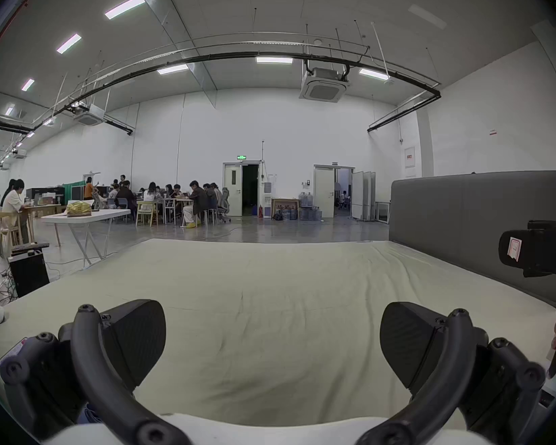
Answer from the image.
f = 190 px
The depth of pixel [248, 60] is 189.7 inches.
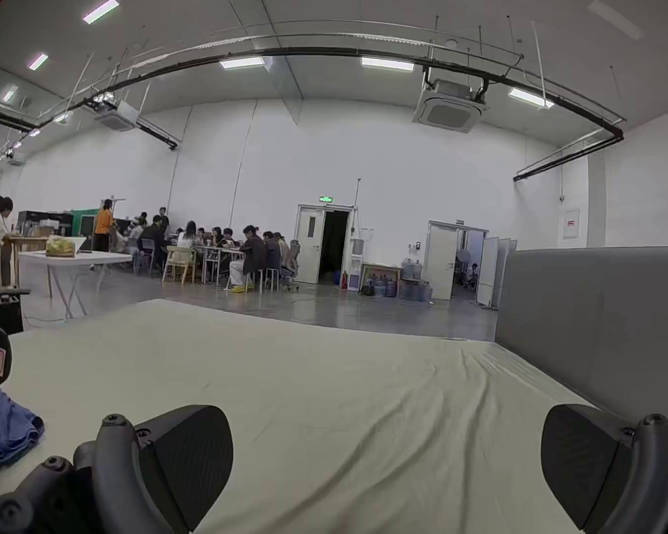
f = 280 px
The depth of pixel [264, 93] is 282.9 inches.
